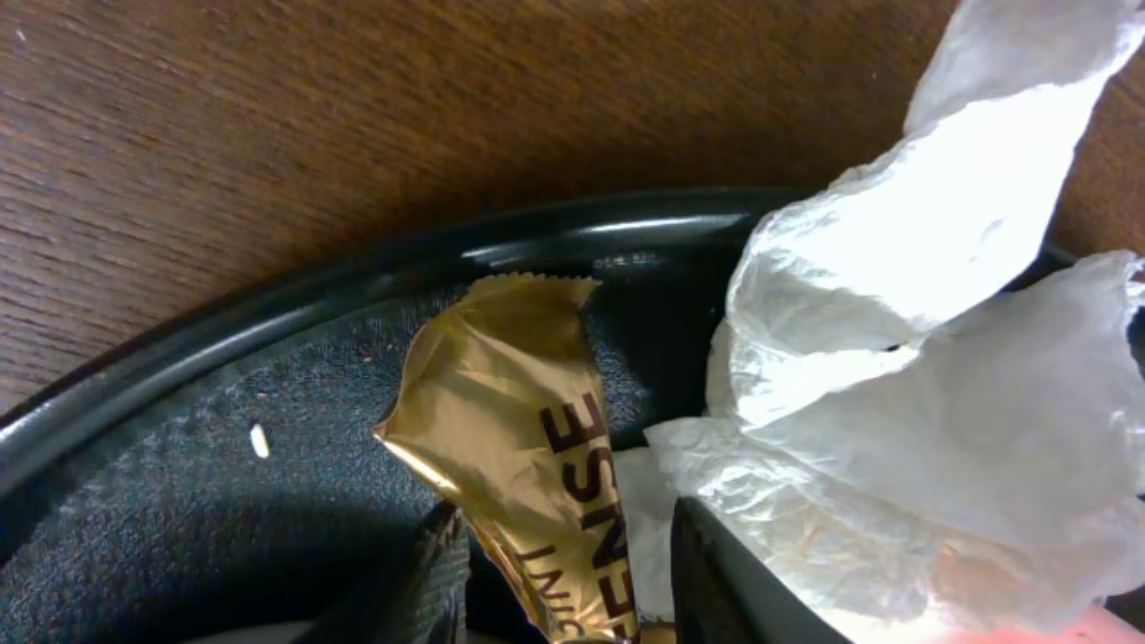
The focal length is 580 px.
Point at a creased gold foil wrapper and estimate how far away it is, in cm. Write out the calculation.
Position in the image: (521, 467)
Edge pixels: (478, 280), (515, 597)
Apparent size = √((515 − 478)² + (597 − 280)²) = 319 px
Real size ≈ 4.8 cm
Depth = focal length × real size ÷ apparent size = 580 × 4.8 ÷ 319 = 8.7 cm
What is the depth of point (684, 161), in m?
0.107
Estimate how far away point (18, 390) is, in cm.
9.8
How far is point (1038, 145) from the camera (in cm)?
6.7
